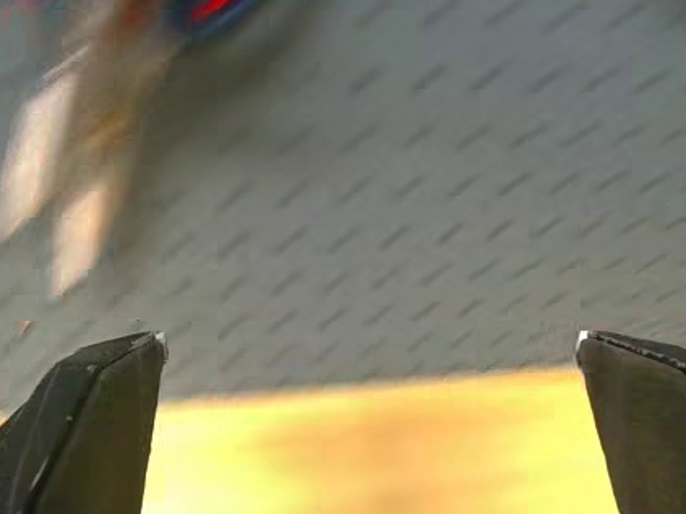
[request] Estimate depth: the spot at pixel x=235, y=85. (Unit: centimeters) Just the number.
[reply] 21.6
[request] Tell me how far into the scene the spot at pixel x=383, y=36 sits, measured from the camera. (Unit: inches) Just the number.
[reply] 8.5
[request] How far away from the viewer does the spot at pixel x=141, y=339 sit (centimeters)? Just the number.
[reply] 9.8
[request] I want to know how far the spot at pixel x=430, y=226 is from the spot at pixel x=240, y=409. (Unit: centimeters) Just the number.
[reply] 13.5
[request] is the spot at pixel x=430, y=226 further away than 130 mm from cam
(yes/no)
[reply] Yes.
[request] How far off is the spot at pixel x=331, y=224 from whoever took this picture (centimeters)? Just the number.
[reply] 26.4
